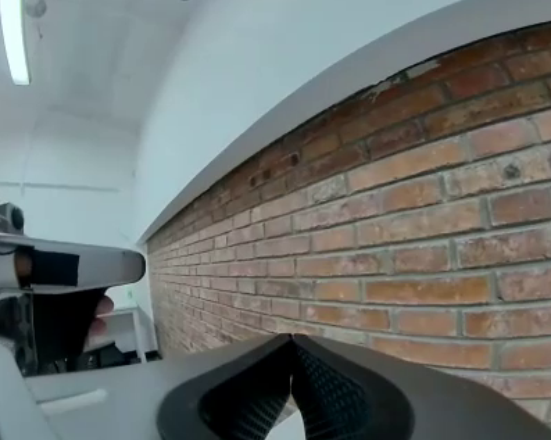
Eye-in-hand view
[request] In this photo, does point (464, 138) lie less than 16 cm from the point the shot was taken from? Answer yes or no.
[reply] No.
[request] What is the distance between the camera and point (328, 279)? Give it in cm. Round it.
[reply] ~44 cm.
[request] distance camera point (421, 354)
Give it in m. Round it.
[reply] ~0.28 m.
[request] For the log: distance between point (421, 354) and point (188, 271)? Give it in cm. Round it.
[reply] ~115 cm.
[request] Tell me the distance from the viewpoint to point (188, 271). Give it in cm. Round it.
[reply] ~114 cm.
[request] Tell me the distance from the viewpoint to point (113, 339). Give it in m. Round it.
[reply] ~1.80 m.
